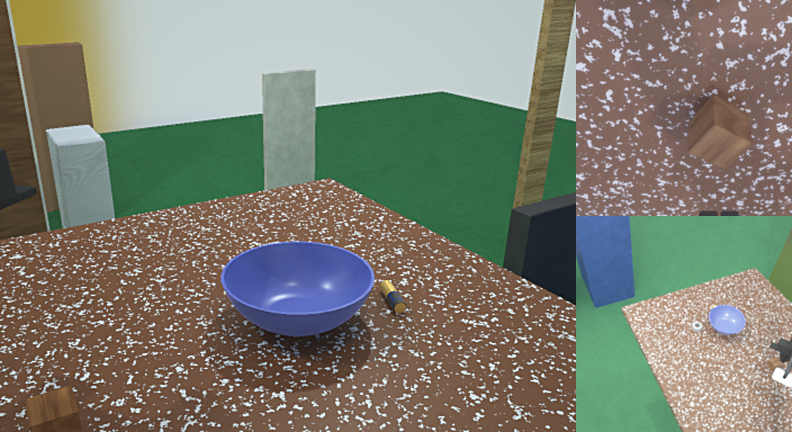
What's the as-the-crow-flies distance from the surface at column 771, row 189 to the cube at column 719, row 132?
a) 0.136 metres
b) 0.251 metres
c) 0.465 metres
a)
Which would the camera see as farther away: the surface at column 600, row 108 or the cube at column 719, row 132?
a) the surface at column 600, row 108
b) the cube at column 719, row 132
a)
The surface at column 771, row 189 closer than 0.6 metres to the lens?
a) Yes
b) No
a)
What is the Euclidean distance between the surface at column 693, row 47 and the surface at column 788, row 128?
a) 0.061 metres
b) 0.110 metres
b)
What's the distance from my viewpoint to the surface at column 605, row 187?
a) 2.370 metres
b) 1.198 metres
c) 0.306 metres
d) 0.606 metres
c)
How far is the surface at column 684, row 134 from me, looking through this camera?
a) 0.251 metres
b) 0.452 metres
a)
